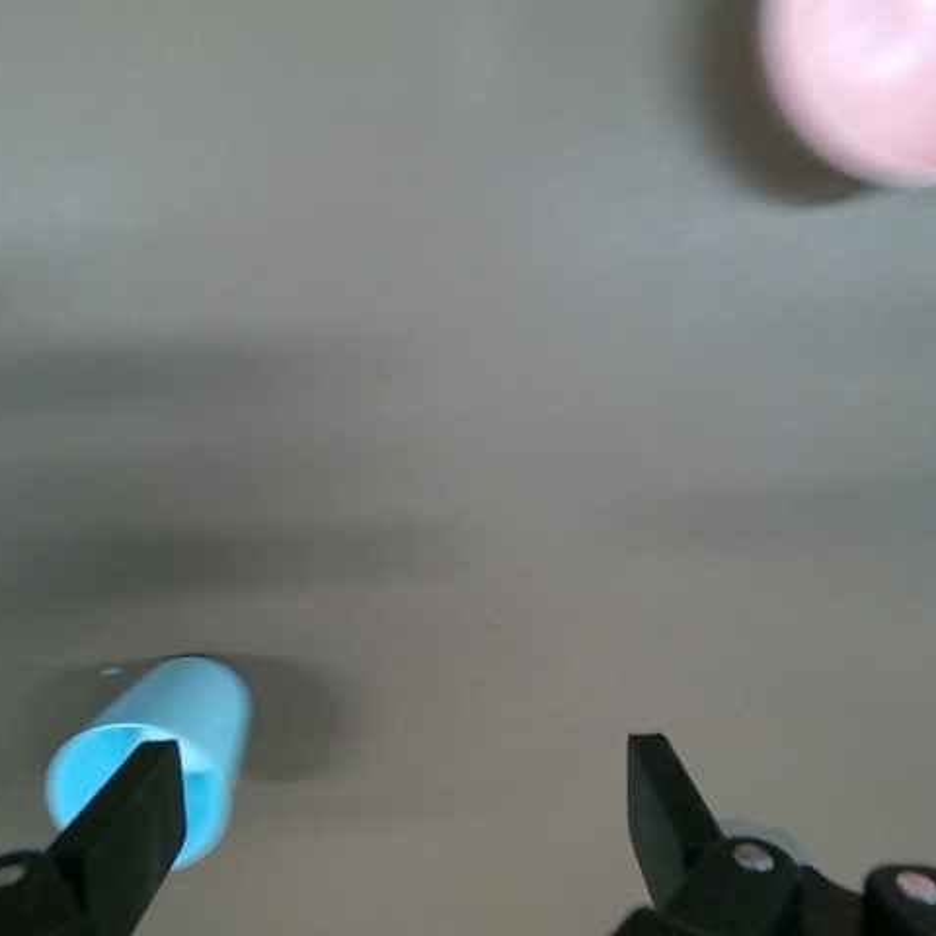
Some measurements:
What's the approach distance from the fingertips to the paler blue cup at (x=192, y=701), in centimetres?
about 18.3 centimetres
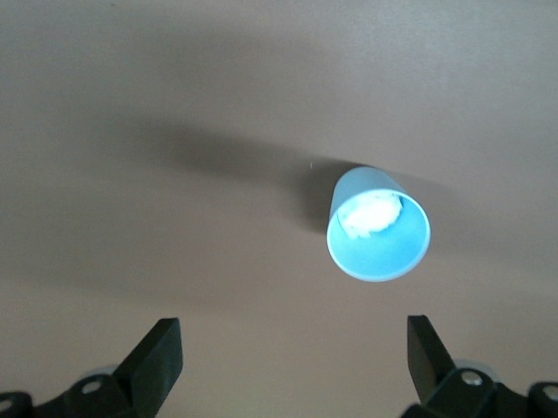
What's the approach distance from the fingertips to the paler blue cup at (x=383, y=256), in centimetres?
about 14.8 centimetres
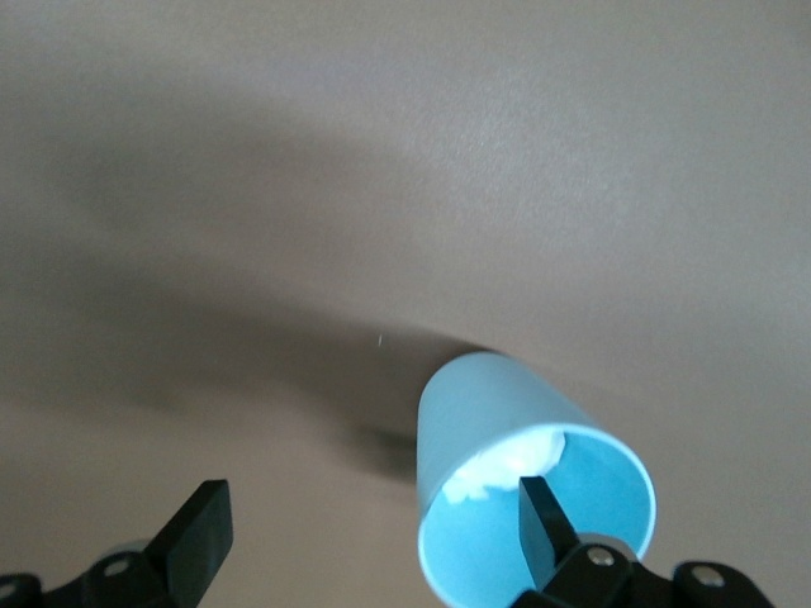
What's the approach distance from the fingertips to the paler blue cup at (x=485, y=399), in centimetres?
about 1.2 centimetres
